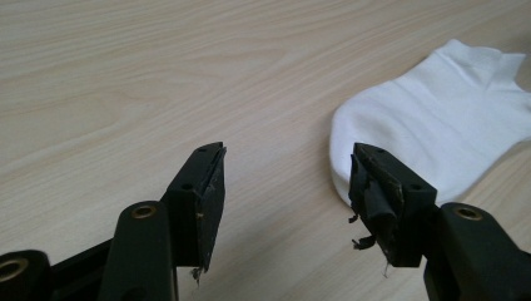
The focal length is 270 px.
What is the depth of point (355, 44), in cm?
22.3
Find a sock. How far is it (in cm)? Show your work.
Pixel: (445, 116)
Edge pixels: (403, 76), (467, 187)
Apparent span = √((467 − 403)² + (187 − 76)²) = 128 px
Real span ≈ 8.3 cm
Distance from the camera = focal length × real span ÷ apparent span = 270 × 8.3 ÷ 128 = 17.5 cm
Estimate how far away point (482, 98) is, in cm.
19.5
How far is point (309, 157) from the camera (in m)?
0.160
